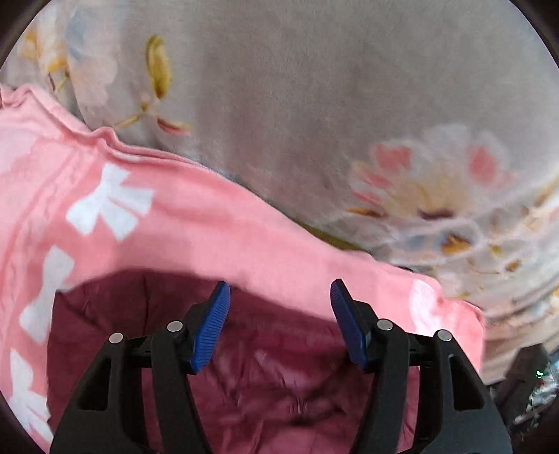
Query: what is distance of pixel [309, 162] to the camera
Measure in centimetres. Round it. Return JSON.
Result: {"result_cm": 21}
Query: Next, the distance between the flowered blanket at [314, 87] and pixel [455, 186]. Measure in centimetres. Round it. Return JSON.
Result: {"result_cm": 18}
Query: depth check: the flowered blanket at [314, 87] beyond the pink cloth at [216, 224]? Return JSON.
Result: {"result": false}
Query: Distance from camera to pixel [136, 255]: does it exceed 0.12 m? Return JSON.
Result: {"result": true}
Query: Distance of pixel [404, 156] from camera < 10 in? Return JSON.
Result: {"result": true}
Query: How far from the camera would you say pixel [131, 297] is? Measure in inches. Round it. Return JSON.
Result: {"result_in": 6}
